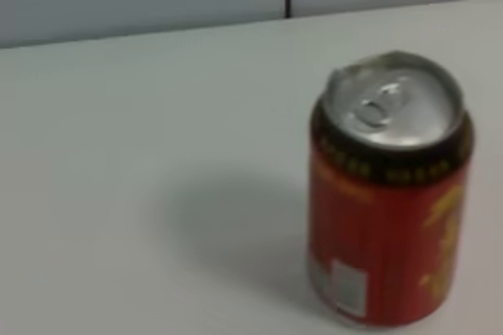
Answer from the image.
How wide is the red can where the fingers would close on it, in inches? Round it. Format: JSON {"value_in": 2}
Report the longest visible dimension of the red can. Measure in inches. Round it. Format: JSON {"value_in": 5}
How far off is the red can from whoever took this picture, in inches? Round it. Format: JSON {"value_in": 16}
